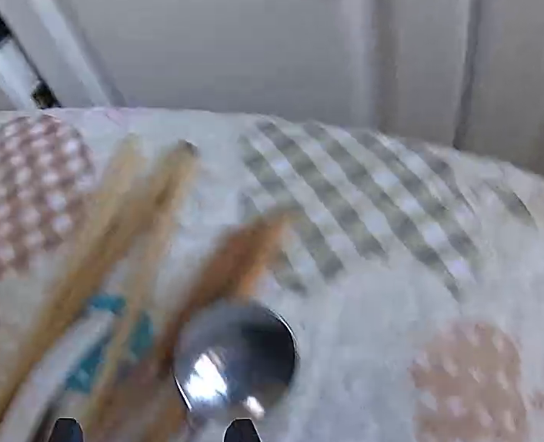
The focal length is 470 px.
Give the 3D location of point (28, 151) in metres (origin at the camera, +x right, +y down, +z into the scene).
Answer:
(-0.136, -0.045, 0.245)

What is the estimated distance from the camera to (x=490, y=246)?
17.6 centimetres

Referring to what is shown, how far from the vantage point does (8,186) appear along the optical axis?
0.235m

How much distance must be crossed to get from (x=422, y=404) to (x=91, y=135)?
208 mm

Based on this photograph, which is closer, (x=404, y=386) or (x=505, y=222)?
(x=404, y=386)

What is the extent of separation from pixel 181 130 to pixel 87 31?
0.864 ft

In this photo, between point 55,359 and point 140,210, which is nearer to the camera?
point 55,359

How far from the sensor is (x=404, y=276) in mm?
174

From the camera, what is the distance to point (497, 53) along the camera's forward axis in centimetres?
32.3

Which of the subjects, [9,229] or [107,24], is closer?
[9,229]

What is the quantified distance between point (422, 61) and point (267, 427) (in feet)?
1.031

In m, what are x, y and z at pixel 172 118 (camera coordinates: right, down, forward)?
(-0.050, -0.054, 0.242)

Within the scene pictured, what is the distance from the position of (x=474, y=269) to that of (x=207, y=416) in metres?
0.114

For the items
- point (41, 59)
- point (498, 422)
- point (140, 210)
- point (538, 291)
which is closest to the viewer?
point (498, 422)

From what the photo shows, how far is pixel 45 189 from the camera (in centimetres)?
22.6

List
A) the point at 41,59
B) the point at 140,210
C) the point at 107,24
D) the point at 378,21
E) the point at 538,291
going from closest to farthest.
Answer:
the point at 538,291
the point at 140,210
the point at 378,21
the point at 107,24
the point at 41,59

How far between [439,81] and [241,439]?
343 mm

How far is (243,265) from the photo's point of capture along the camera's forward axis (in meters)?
0.181

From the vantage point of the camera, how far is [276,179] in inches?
8.13

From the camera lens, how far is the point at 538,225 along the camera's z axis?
179 mm

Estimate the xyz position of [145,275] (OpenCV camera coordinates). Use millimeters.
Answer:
(-51, 22, 185)

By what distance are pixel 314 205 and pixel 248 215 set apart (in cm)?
2.8

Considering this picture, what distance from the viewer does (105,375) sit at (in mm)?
159
